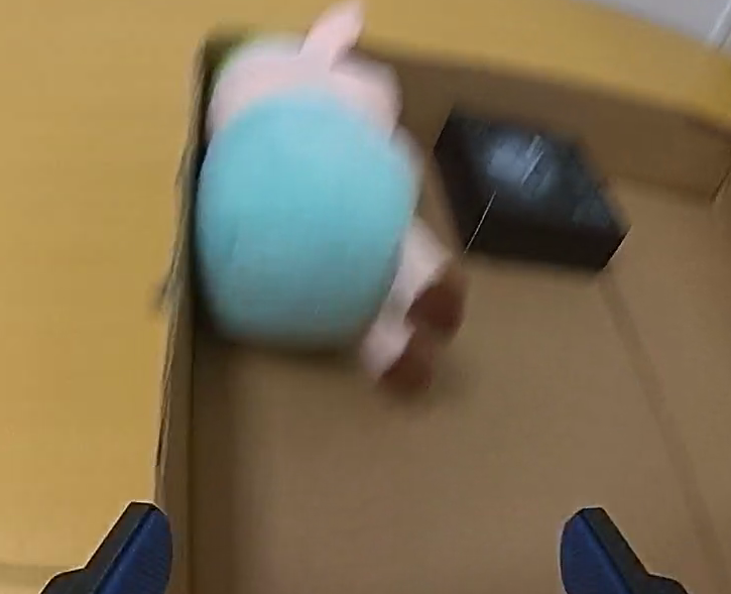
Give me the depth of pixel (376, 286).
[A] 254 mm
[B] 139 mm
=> [A] 254 mm
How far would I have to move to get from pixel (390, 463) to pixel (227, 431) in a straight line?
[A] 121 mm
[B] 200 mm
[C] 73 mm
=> [C] 73 mm
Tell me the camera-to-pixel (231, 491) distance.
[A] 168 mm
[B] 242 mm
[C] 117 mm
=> [B] 242 mm
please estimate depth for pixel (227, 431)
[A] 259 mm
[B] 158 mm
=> [A] 259 mm
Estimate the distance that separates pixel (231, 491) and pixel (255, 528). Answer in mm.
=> 19 mm.
